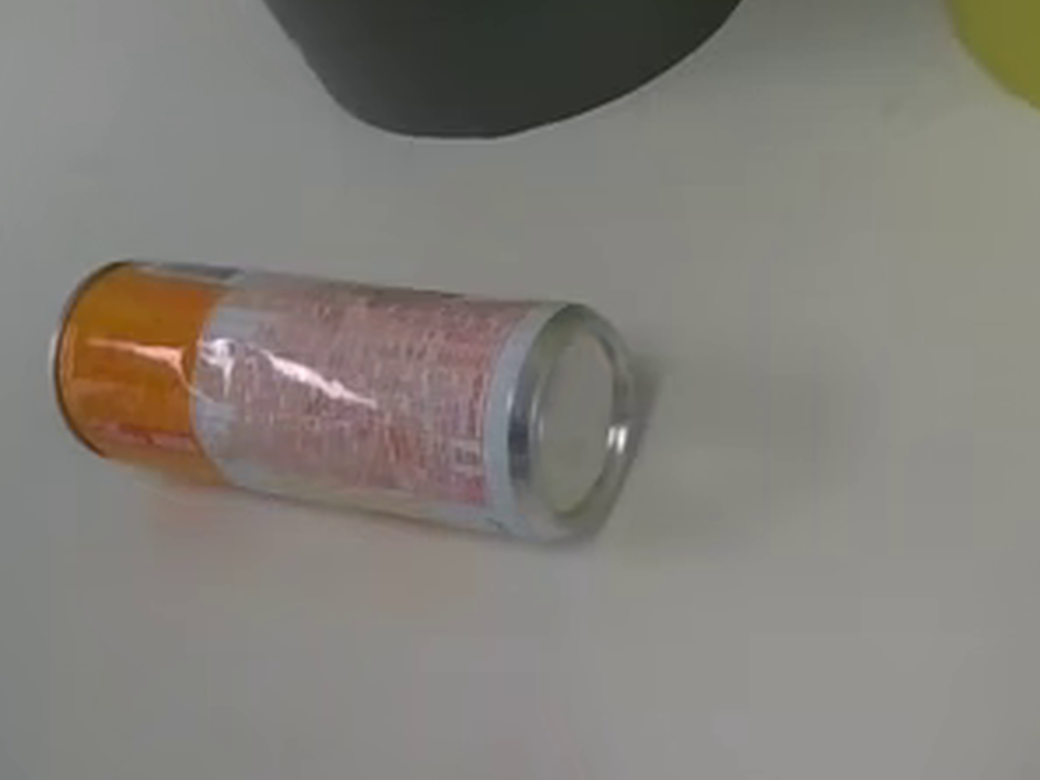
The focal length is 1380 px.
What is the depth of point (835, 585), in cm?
29.3
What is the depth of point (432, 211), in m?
0.40
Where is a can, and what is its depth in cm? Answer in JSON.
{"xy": [348, 396], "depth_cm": 29.4}
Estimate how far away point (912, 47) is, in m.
0.39
